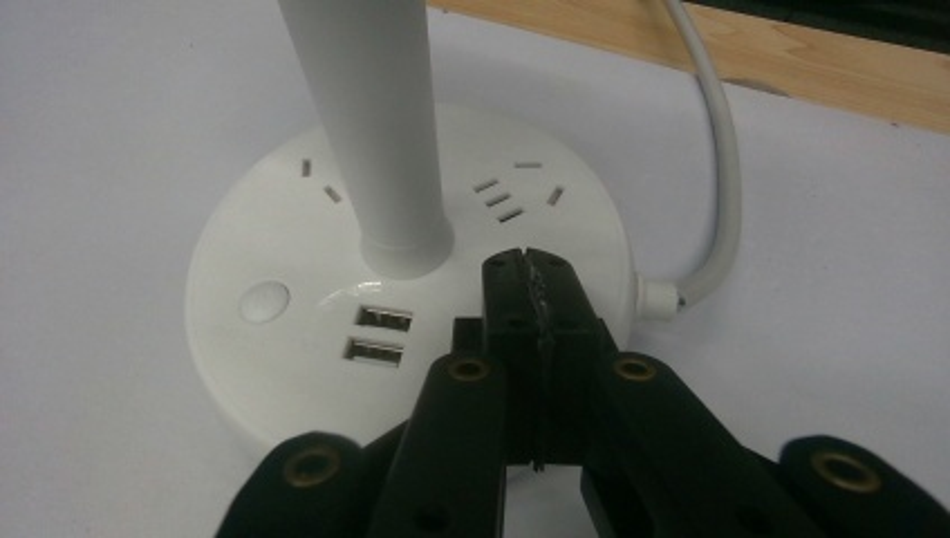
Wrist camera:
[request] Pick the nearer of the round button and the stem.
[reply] the stem
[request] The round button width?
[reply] 0.5 in
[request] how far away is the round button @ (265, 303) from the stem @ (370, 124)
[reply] 2.3 in
